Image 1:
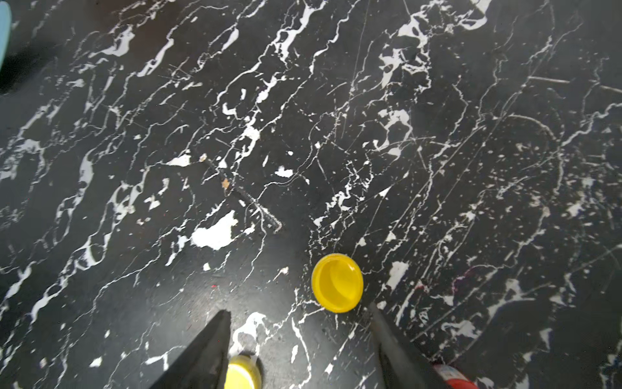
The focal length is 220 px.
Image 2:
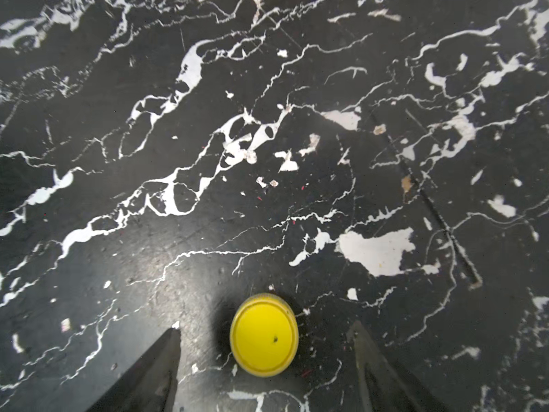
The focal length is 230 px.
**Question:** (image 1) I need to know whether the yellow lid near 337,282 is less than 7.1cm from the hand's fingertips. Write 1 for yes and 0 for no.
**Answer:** 1

